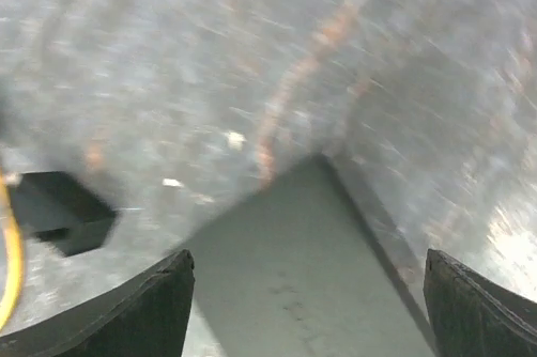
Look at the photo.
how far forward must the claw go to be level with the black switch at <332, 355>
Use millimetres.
11 millimeters
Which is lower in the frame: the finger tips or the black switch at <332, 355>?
the black switch at <332, 355>
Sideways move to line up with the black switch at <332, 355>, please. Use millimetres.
right: 11 millimeters
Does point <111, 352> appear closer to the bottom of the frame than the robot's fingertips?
yes
